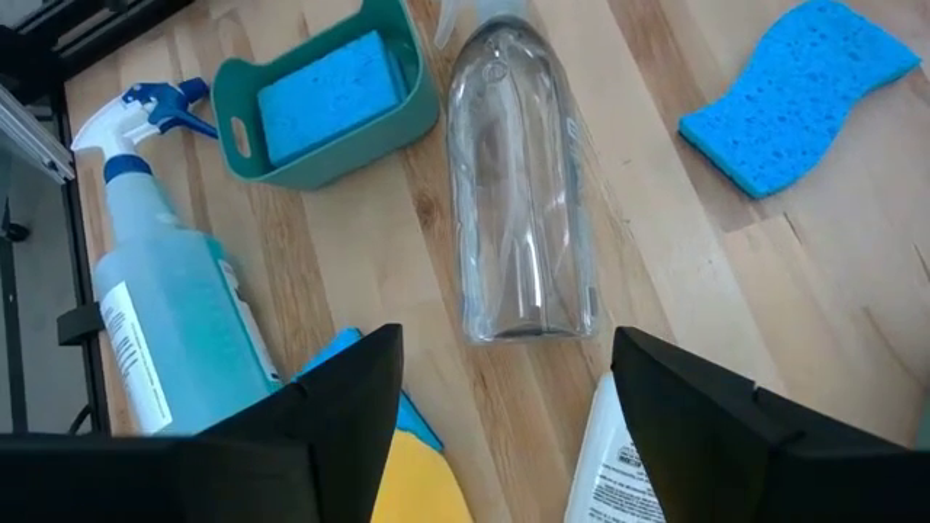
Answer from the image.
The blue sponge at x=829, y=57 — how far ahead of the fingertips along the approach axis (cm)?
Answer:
Estimated 19.0 cm.
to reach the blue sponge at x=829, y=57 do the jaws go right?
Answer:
Yes.
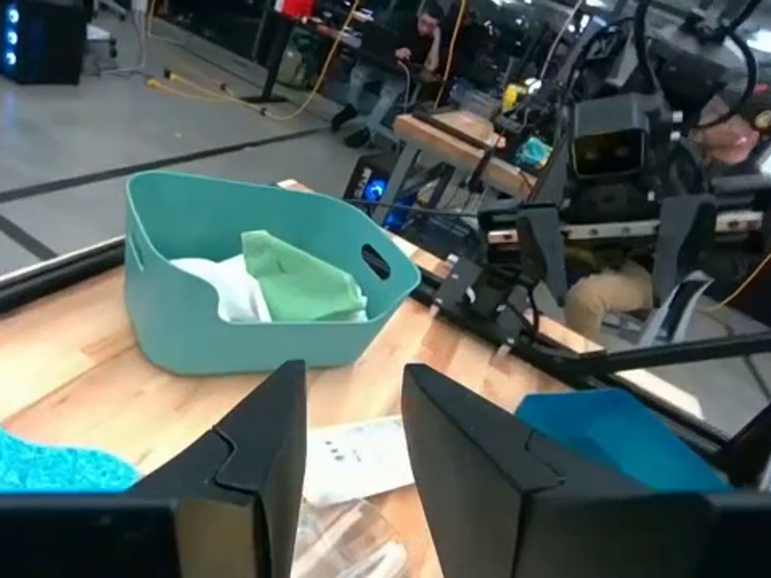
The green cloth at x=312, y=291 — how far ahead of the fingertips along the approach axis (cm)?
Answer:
Estimated 39.6 cm.
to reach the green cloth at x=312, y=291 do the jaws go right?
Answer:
No.
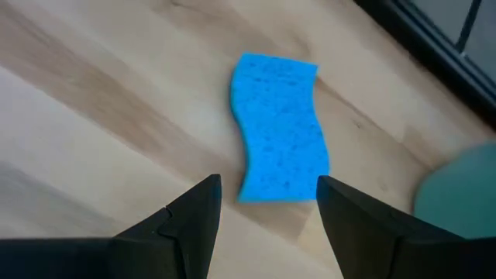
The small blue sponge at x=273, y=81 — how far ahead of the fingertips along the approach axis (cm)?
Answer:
Estimated 9.2 cm.
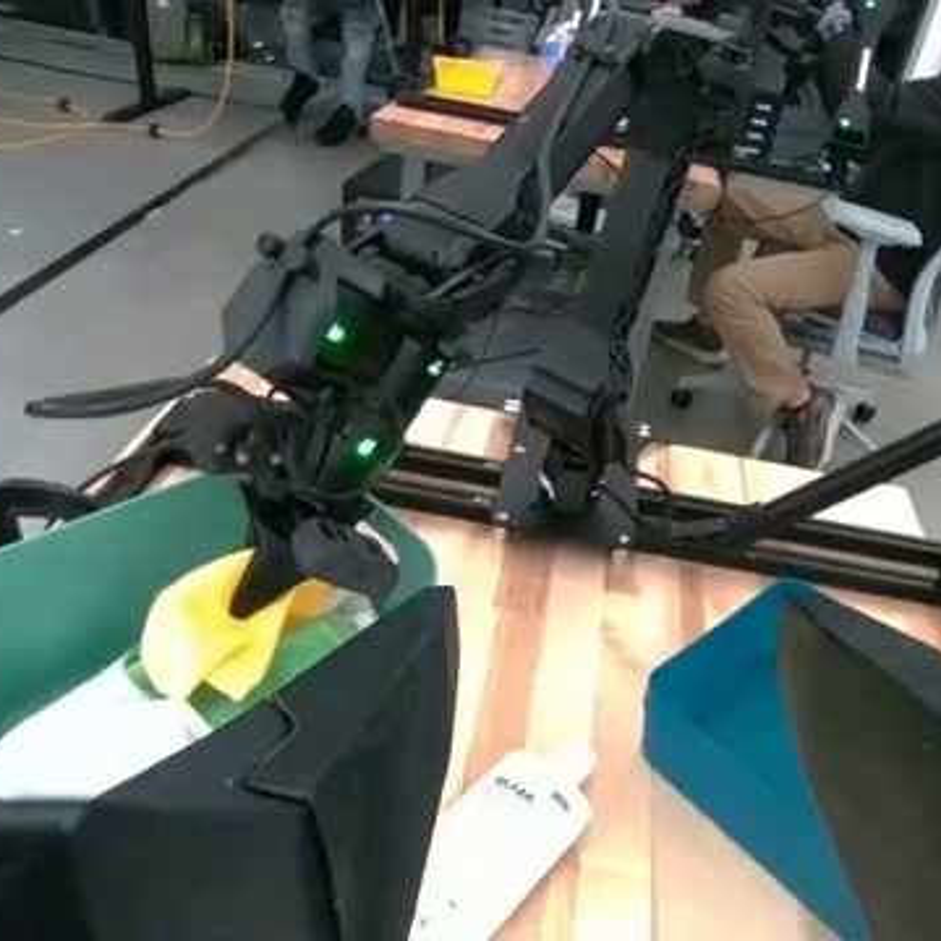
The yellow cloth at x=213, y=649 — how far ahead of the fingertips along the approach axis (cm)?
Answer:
Estimated 33.5 cm.
